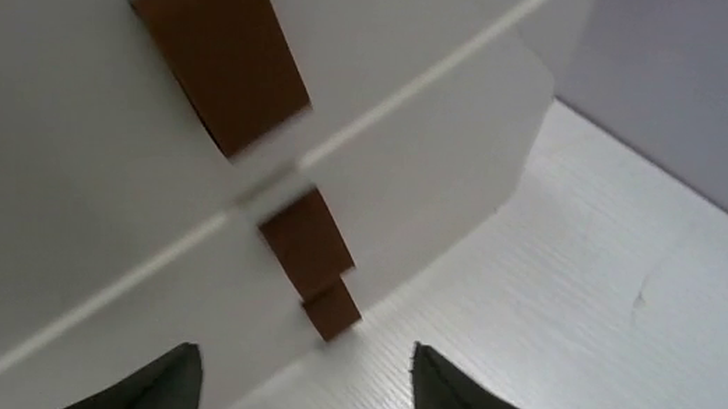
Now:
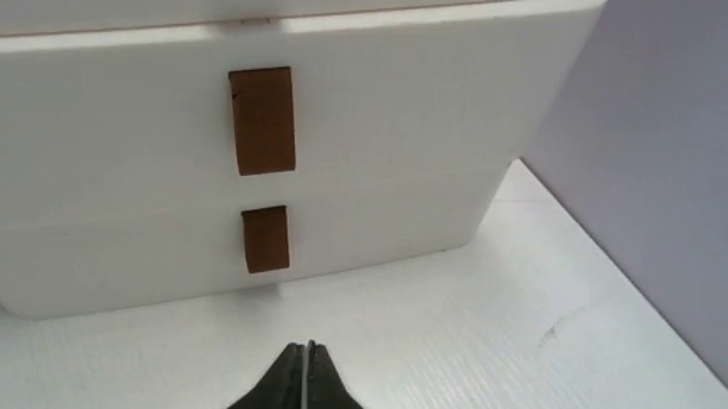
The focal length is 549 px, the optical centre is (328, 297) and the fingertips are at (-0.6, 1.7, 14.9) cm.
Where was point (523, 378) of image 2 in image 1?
[624, 365]
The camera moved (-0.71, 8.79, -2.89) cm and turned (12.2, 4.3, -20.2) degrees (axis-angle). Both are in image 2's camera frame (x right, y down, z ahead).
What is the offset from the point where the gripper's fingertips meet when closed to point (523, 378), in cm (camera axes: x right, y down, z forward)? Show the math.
Match in image 1: (624, 365)
Lens distortion: small
Without the rotation = (624, 365) rotated by (-12.2, -4.3, 20.2) degrees = (529, 579)
Shift in y = 579 − 378 = 201 px
Pixels from centre = 579 − 297 = 282 px
Depth = (focal length × move down − pixels from centre × move ahead) / shift = (549 × 8.79 − 282 × (-2.89)) / 201 = (4825.71 − (-814.98)) / 201 = 5640.69 / 201 = 28.1 cm
Right of the camera = (x − centre x) × depth / focal length = (523 − 328) × 28.1 / 549 = 10.0 cm
Down from the camera = (y − centre y) × depth / focal length = (378 − 297) × 28.1 / 549 = 4.1 cm
From the fingertips = (right, down, depth) − fingertips = (10.0, 4.1, 28.1) − (-0.6, 1.7, 14.9) = (10.6, 2.4, 13.2) cm
If I closed now, would that point be between the fingertips? no
